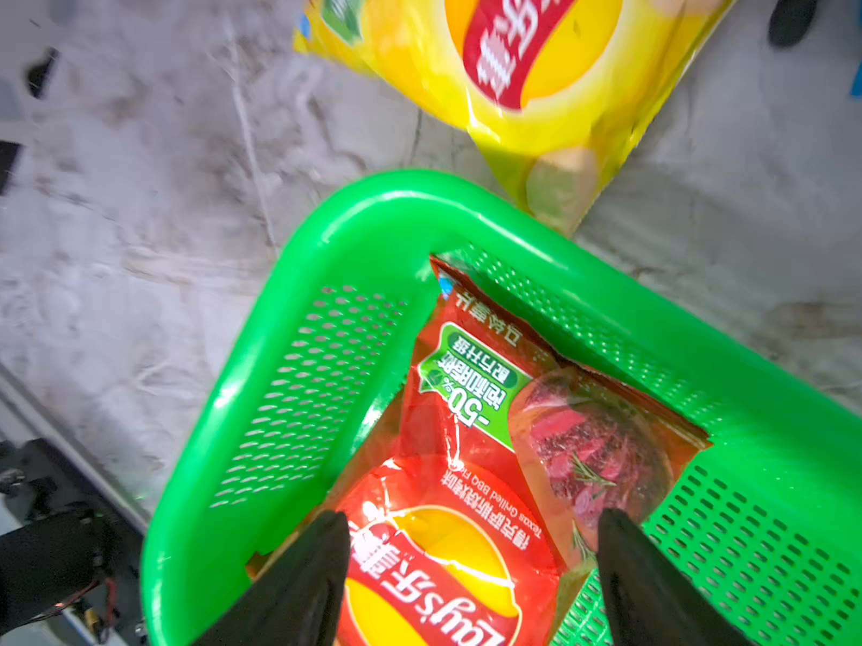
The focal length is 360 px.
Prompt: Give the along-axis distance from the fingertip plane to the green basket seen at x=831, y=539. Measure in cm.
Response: About 6.1 cm.

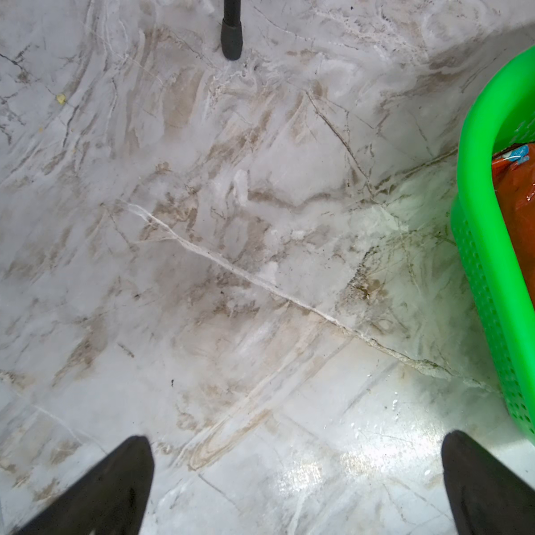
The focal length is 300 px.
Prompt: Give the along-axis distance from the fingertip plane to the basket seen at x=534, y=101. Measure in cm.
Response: About 13.0 cm.

